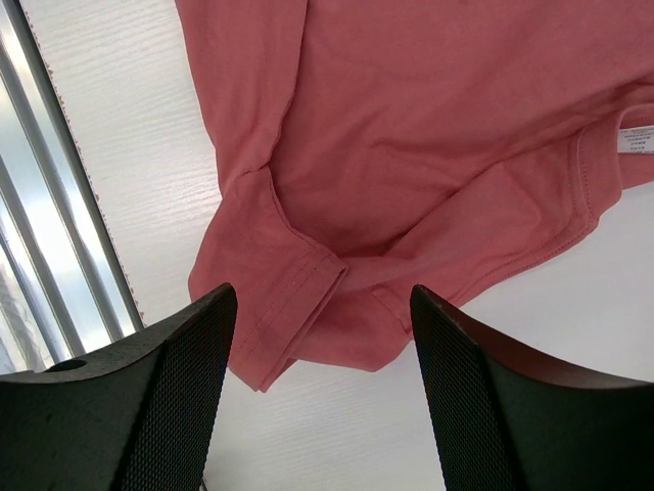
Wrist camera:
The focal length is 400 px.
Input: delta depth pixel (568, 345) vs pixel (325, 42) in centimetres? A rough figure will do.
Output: Roughly 5 cm.
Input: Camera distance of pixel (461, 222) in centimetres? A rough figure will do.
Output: Roughly 25 cm.
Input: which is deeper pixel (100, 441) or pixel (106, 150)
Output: Pixel (106, 150).
